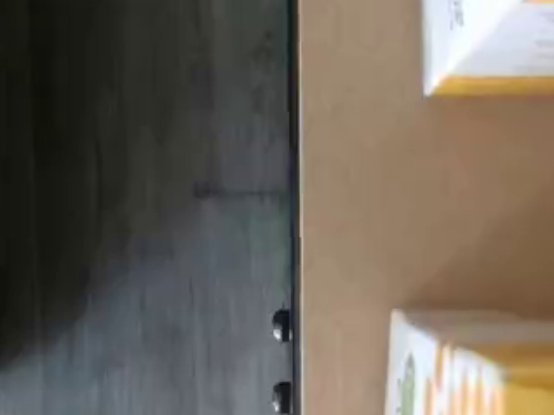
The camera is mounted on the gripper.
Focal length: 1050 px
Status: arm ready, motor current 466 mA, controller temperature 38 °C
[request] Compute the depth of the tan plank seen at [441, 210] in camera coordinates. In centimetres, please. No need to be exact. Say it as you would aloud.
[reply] twenty-four centimetres
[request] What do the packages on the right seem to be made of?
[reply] Thin printed cardboard
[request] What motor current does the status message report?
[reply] 466 mA
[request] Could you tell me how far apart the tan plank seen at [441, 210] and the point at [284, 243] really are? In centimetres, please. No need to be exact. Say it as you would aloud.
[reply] seventy-three centimetres
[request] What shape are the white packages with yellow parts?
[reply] They look like rectangular boxes with flat sides and straight edges.
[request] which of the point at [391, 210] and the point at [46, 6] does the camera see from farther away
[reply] the point at [46, 6]
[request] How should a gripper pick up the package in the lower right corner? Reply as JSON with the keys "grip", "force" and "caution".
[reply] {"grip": "hold it by two opposite flat sides", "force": "light to moderate", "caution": "avoid crushing the sides or corners"}
